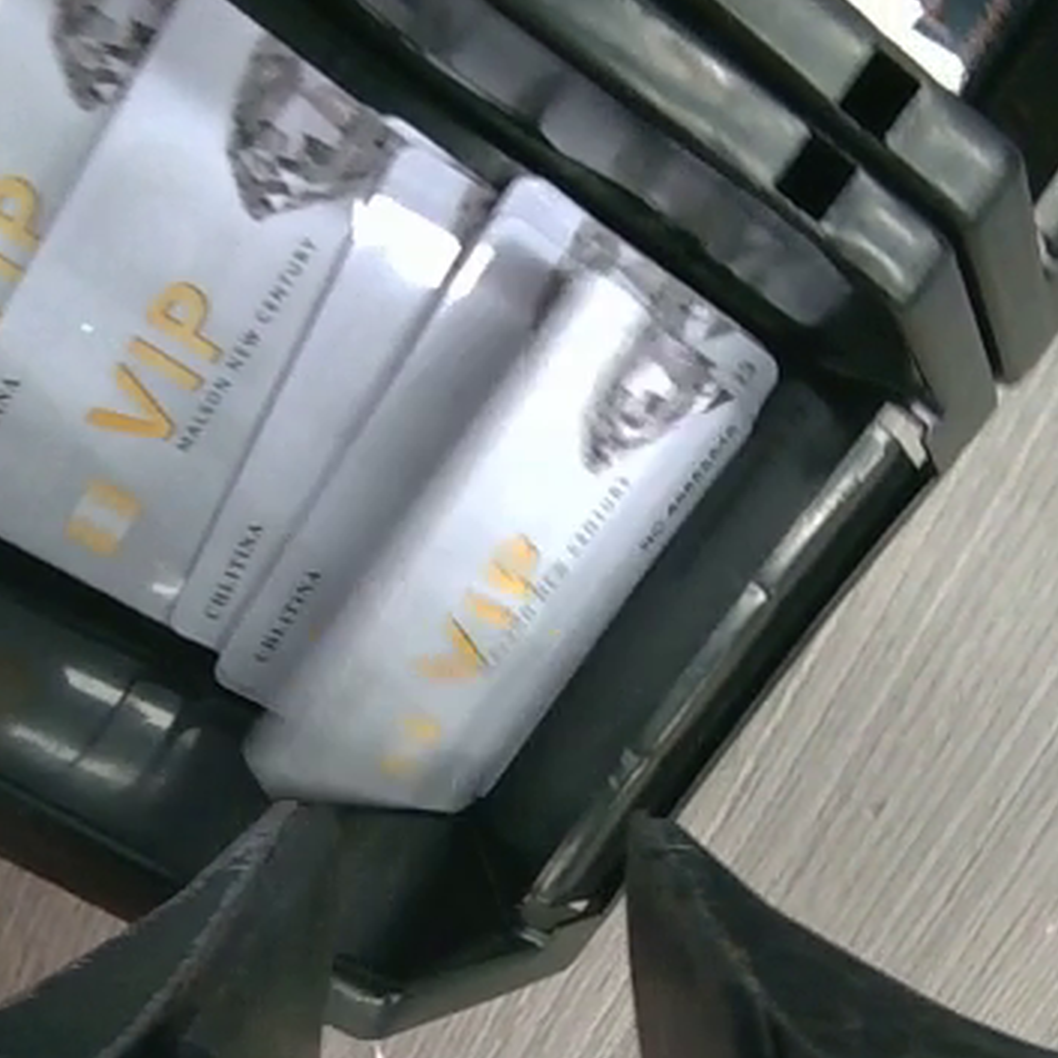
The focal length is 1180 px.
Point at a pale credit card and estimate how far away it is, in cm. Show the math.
Position in the image: (636, 394)
Opposite edges: (351, 800), (696, 299)
Span in the image = √((696 - 351)² + (800 - 299)²) = 608 px
Actual span ≈ 9.8 cm
Depth = focal length × actual span / span in the image = 1180 × 9.8 / 608 = 19.0 cm
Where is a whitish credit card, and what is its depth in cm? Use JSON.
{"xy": [16, 55], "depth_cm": 16.4}
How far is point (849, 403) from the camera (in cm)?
17.3
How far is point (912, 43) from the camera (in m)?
0.184
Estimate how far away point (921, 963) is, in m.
0.252
